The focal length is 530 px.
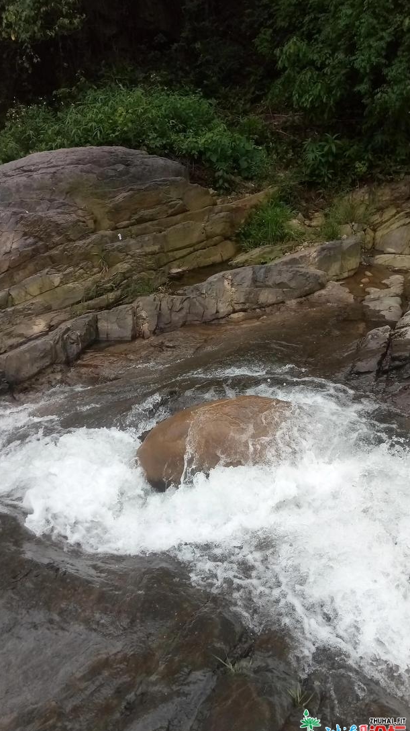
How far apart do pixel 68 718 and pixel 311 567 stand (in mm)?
1691

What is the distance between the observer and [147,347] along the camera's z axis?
664cm

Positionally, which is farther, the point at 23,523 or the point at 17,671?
the point at 23,523

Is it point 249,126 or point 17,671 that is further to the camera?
point 249,126

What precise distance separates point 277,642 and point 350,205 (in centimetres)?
685

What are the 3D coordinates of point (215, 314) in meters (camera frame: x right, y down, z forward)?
(0.13, -0.66, 6.94)

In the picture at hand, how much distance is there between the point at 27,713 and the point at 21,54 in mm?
10880

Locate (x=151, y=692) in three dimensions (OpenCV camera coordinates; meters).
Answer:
(-0.29, 1.78, 2.88)

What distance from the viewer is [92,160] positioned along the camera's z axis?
730cm

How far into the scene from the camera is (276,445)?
448 cm

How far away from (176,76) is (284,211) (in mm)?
4393

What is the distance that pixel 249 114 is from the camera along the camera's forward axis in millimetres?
9993

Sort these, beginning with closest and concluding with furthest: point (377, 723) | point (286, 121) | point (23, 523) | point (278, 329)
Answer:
point (377, 723), point (23, 523), point (278, 329), point (286, 121)

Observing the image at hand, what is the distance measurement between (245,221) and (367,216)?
1.86 metres

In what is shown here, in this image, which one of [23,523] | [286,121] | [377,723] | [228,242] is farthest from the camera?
[286,121]

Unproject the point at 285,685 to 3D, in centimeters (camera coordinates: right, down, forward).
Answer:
(44, 173, 286)

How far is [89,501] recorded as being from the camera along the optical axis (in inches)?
174

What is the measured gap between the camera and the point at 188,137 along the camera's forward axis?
841 centimetres

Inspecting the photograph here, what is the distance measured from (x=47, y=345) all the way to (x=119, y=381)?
3.44 ft

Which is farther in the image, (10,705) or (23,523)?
(23,523)

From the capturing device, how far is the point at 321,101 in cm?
815

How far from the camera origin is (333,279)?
24.0 ft

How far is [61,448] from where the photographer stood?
5163 millimetres
